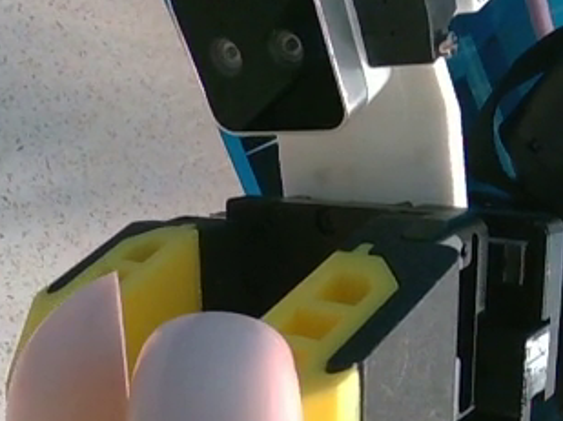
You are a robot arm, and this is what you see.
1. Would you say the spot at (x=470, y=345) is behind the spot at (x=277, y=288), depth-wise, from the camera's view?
No
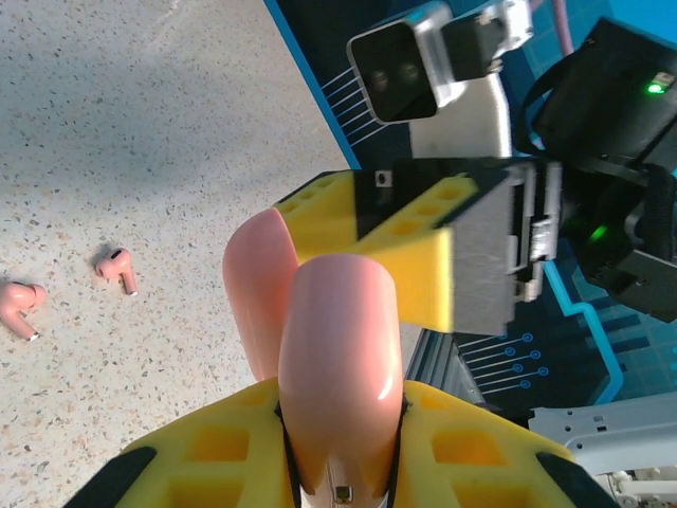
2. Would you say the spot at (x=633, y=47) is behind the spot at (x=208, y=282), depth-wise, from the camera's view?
No
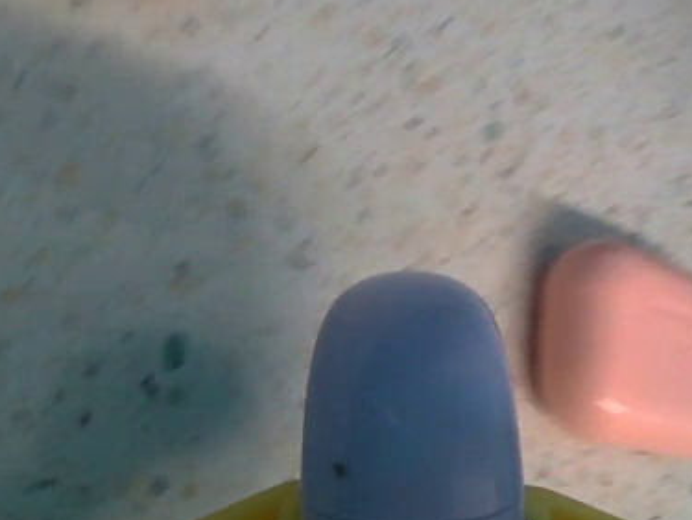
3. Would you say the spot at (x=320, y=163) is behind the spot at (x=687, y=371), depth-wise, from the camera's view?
No
